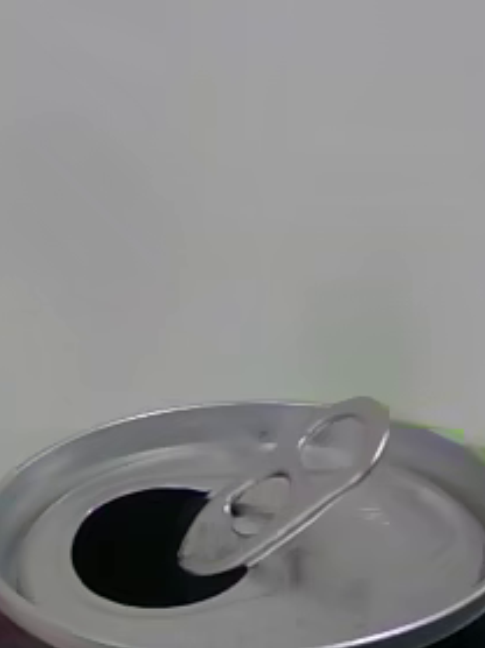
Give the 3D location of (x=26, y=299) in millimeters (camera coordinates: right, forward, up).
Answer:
(-122, 531, 13)

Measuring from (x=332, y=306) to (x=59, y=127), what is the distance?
247mm

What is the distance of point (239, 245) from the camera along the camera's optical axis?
2.027 ft

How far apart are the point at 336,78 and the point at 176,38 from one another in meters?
0.132

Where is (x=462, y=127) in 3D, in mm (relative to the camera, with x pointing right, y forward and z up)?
(172, 731, 152)

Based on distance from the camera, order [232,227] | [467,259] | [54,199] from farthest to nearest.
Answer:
[467,259] > [232,227] > [54,199]

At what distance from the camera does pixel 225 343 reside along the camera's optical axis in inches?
24.54

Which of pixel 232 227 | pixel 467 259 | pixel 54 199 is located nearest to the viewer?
pixel 54 199

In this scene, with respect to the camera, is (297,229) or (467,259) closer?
(297,229)

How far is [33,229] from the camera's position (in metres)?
0.527

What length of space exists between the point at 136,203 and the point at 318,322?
177 millimetres

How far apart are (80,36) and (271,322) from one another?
8.90 inches

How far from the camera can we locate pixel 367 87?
66.2 centimetres

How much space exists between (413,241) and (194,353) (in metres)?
0.216

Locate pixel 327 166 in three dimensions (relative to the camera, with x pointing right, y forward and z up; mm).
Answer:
(60, 653, 108)

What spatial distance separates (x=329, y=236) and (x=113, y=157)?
0.183 m

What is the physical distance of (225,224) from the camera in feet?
1.990

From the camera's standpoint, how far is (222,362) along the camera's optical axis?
2.055 ft

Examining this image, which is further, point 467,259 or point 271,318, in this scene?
point 467,259

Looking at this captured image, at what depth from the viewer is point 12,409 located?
53.6 centimetres

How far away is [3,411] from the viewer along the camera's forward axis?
0.532 m

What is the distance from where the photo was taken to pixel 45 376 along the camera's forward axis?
1.789ft
